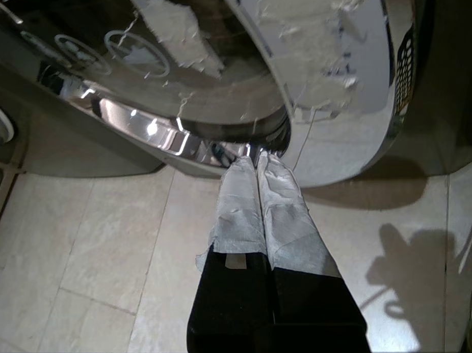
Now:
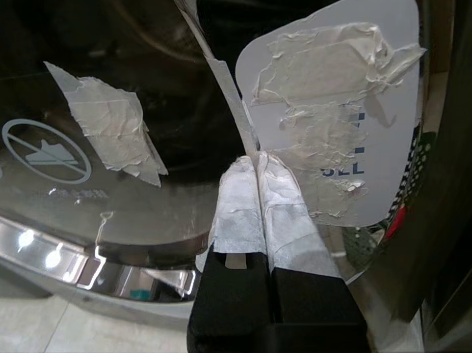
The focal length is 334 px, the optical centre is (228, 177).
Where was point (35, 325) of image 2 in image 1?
[153, 193]
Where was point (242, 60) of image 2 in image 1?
out of view
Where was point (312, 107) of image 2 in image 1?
moved
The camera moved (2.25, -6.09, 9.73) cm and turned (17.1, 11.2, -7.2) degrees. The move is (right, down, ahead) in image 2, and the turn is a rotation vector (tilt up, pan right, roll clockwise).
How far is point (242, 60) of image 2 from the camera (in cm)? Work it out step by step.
In image 1: out of view, so can't triangulate
Depth by eye ≈ 15.5 cm
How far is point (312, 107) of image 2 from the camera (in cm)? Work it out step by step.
In image 1: it moved, so can't triangulate
Depth by eye ≈ 16.6 cm
